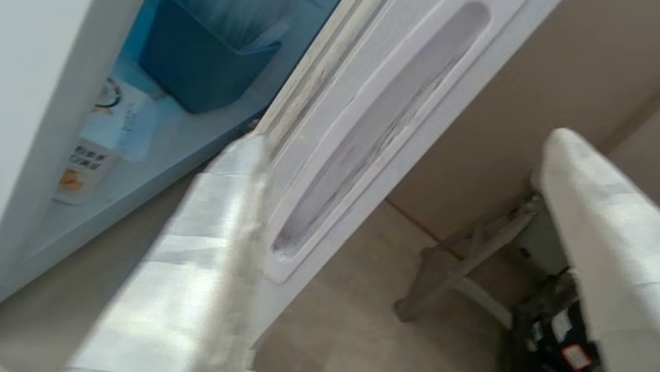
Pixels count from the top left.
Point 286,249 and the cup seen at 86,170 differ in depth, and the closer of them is point 286,249.
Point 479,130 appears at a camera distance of 177.3 cm.
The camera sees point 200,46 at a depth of 43.6 cm.
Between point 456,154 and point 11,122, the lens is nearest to point 11,122.
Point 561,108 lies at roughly 165.5 cm from the camera.
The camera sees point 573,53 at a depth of 157.6 cm.
